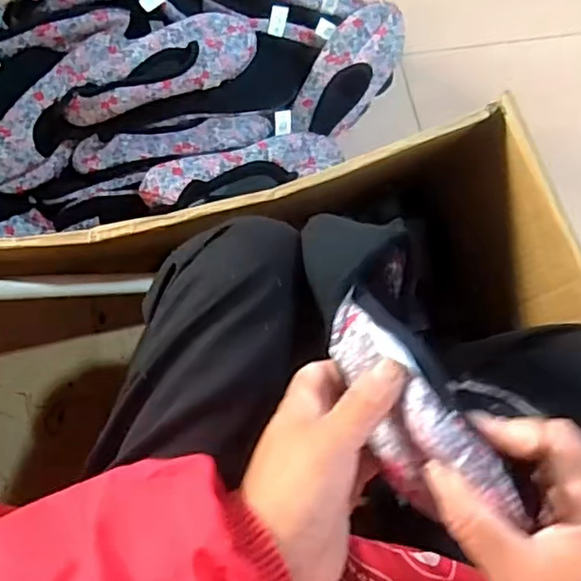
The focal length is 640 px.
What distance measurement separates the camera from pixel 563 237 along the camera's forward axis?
24.70 inches

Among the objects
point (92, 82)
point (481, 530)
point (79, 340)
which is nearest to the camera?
point (481, 530)

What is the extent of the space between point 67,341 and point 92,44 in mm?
399

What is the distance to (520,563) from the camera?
0.312m

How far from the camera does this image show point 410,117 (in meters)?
0.981

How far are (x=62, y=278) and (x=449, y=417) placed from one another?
45.7 centimetres

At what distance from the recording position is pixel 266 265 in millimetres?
460

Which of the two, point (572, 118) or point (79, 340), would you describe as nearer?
point (79, 340)

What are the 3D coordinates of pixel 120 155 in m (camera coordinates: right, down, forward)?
(-0.221, -0.174, 0.789)

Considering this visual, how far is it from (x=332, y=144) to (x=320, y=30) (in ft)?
0.520

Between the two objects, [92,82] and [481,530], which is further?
[92,82]

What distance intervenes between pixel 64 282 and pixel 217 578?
1.445ft

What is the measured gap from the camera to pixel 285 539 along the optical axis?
0.310 metres

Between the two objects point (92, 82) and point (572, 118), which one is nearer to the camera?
point (92, 82)

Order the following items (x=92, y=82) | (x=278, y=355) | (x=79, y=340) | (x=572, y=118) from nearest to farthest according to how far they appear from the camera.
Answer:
1. (x=278, y=355)
2. (x=92, y=82)
3. (x=79, y=340)
4. (x=572, y=118)

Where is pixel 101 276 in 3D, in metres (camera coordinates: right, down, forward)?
(-0.204, -0.015, 0.665)

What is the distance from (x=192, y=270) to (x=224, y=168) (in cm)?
32.0

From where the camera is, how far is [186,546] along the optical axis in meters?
0.301

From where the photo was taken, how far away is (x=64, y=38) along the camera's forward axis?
783 millimetres

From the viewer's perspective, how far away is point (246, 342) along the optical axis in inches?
17.49

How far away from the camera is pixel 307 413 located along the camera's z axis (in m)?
0.357

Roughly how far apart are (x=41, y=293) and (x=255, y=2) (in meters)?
0.522

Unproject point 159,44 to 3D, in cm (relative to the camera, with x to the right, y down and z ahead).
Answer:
(-16.4, -30.9, 76.3)
